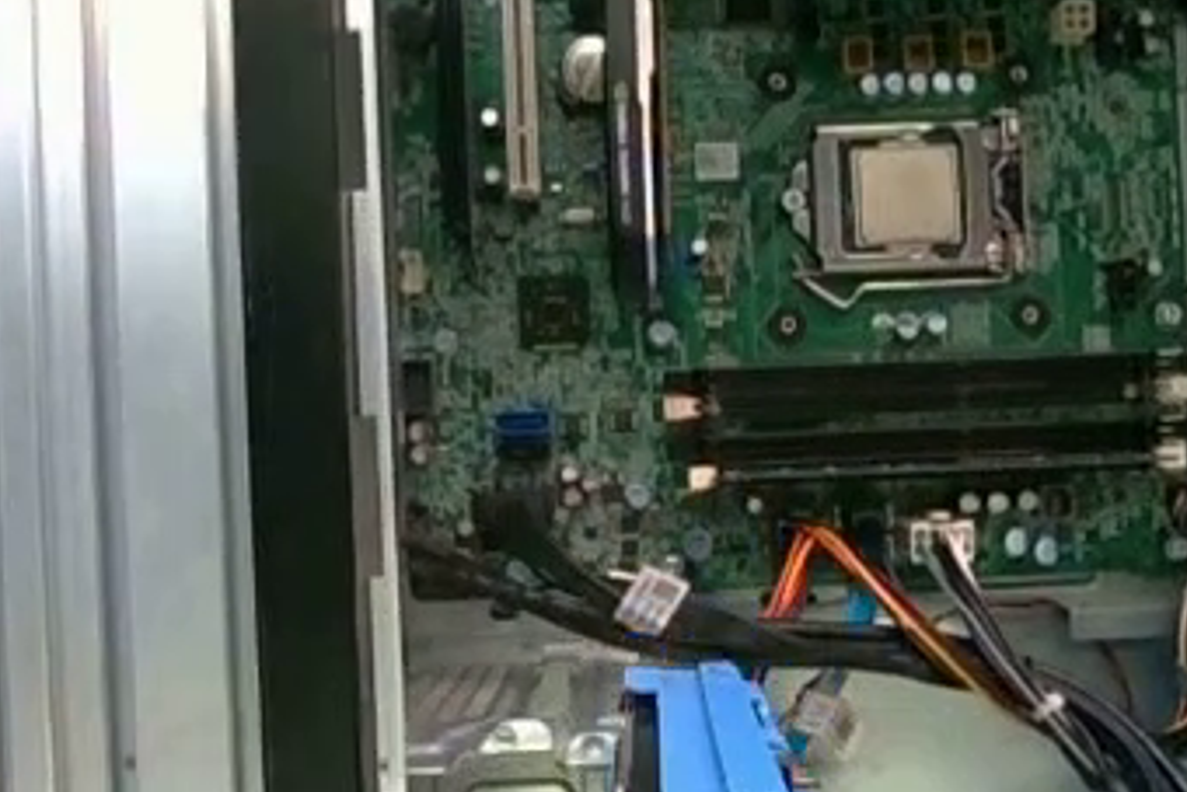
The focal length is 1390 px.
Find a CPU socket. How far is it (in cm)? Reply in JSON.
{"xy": [898, 190], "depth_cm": 42.1}
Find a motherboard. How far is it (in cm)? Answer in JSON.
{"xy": [790, 172], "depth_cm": 42.4}
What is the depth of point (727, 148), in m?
0.42
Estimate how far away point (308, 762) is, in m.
0.27
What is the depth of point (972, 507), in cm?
41.3
